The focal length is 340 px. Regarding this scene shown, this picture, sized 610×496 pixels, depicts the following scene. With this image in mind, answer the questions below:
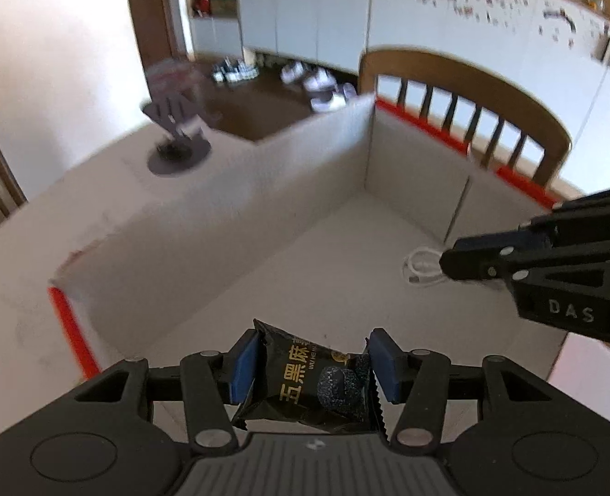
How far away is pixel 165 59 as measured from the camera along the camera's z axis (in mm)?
2527

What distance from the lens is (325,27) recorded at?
173.3cm

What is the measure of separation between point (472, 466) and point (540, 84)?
1781 mm

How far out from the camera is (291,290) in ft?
0.90

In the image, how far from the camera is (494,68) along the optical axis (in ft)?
4.33

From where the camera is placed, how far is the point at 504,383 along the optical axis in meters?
0.08

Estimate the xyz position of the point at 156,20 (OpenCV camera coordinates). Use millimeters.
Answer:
(-1250, -1895, 2219)

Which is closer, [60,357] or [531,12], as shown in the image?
[60,357]

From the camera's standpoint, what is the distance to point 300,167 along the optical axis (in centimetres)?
25.8

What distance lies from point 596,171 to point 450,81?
1402 mm

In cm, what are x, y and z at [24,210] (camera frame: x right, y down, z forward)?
(-38.2, -5.4, 35.0)

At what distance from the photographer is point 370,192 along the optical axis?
1.113 ft

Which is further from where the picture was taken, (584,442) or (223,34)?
(223,34)

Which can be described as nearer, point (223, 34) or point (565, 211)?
point (565, 211)

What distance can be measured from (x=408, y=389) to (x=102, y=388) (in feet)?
0.29

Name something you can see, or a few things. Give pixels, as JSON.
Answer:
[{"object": "pale table", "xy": [6, 298]}]

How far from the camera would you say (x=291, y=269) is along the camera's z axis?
0.29 meters

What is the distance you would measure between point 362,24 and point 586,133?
1307 millimetres
